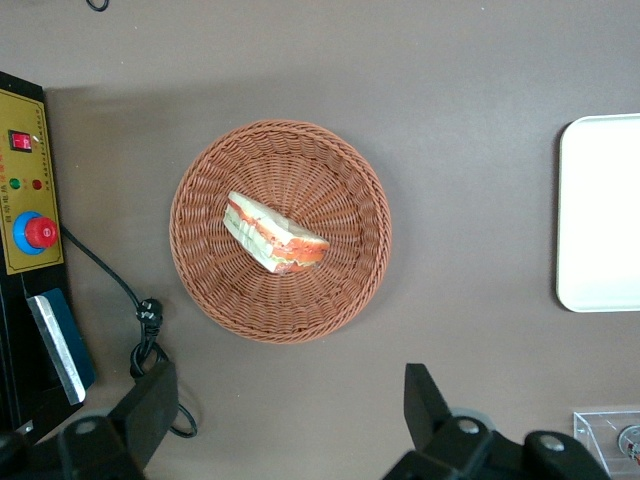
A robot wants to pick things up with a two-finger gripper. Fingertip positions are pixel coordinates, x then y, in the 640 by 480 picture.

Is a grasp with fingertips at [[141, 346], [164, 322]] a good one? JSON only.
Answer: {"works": false, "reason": "too_narrow"}

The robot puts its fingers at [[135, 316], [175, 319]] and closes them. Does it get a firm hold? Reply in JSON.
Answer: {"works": true}

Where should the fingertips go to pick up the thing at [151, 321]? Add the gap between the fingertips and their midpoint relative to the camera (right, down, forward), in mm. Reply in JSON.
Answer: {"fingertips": [[130, 336], [176, 328]], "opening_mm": 75, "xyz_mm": [-258, 133, 587]}

